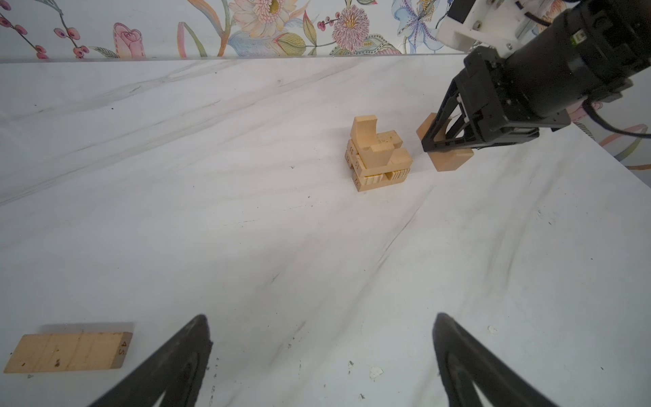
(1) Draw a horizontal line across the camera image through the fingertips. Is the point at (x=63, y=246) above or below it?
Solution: Above.
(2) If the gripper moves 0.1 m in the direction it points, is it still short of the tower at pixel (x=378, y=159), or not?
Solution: Yes.
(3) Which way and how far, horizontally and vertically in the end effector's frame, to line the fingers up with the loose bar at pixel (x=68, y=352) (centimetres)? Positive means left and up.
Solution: 20.2, -9.8
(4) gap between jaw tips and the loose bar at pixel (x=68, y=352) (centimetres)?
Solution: 23.1
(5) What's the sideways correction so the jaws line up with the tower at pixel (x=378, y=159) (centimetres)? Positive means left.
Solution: -7.1
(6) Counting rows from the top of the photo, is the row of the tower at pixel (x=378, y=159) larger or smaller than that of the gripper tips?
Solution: Smaller.
